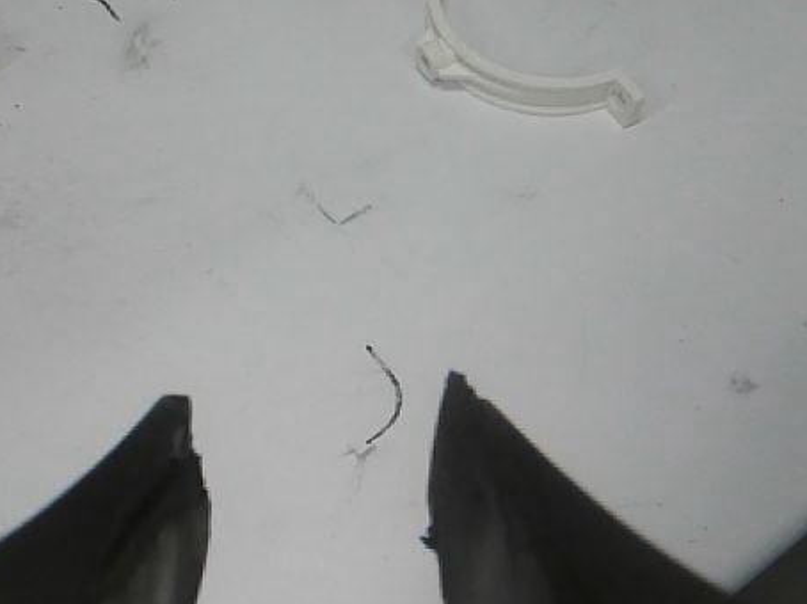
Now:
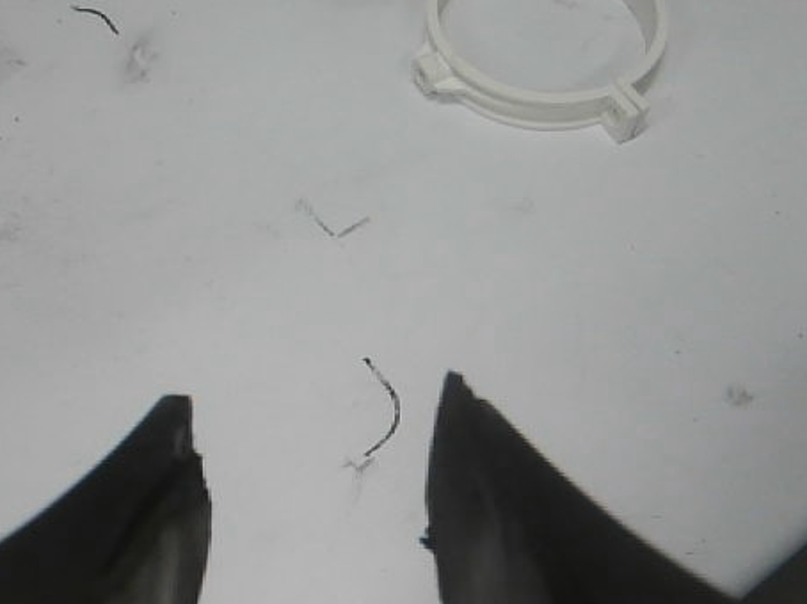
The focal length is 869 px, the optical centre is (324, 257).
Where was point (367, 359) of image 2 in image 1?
[368, 347]
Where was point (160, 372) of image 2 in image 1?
[161, 361]
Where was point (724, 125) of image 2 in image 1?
[728, 112]
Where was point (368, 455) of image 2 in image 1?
[370, 443]
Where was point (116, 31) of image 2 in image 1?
[117, 17]
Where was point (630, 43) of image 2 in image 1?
[633, 30]
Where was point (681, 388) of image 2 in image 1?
[684, 376]
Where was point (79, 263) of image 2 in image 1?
[79, 251]
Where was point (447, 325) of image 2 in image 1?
[449, 313]
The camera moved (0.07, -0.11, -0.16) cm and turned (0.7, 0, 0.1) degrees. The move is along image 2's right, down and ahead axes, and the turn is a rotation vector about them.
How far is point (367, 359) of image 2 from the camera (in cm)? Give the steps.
Match in image 1: (368, 347)
Lens distortion: small
With the camera's turn undone = (368, 347) rotated by (-0.7, 0, -0.1) degrees = (368, 358)
Parallax in x = 368 - 367 = 1 px, too small to triangulate
Depth by eye ~ 36.6 cm
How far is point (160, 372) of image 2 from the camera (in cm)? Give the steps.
Match in image 1: (161, 361)
Lens distortion: small
With the camera's turn undone = (161, 361) rotated by (-0.7, 0, -0.1) degrees = (161, 372)
Parallax in x = 161 - 160 = 1 px, too small to triangulate
Depth by eye ~ 36.7 cm
